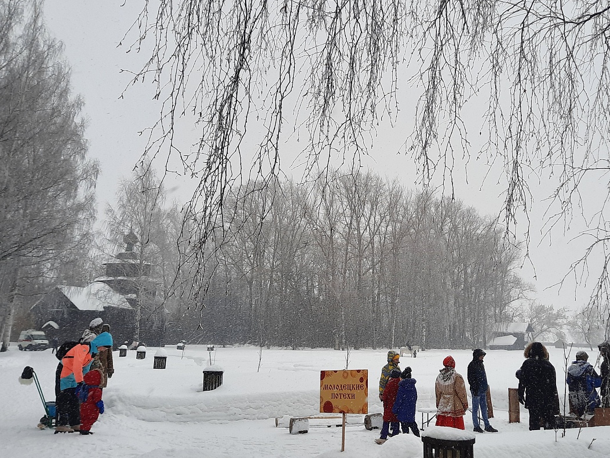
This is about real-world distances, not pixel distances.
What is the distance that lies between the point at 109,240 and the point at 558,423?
30.8 m

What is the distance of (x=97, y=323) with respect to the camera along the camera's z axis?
32.7 feet

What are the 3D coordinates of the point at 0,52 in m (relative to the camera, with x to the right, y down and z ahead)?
(-9.79, -5.73, 17.55)

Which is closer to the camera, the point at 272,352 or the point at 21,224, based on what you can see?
the point at 21,224

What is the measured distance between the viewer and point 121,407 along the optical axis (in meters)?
11.4

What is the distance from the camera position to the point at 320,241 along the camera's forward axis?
3.16 metres

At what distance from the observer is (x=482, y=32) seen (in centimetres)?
292

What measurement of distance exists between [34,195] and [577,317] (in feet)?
61.0

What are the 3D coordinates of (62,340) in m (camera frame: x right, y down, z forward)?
(-15.45, 7.17, 34.29)

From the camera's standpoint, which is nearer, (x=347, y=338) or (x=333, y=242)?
(x=333, y=242)

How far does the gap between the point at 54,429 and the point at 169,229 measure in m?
30.0

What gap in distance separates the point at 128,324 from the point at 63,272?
10.5 meters

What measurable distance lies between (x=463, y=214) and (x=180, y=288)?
321cm

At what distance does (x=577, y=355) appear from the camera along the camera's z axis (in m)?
7.51

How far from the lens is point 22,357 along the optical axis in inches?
953

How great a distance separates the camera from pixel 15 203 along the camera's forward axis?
1792cm

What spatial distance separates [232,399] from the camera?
11905 millimetres

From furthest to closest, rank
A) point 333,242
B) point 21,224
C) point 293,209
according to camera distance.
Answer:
point 21,224 > point 293,209 > point 333,242

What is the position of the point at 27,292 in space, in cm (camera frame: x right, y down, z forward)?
(-1364, 315, 2665)

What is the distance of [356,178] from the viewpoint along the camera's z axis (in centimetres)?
282

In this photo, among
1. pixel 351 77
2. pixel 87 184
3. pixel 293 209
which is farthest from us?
pixel 87 184

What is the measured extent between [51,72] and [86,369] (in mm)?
16046

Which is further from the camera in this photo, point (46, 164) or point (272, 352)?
point (272, 352)
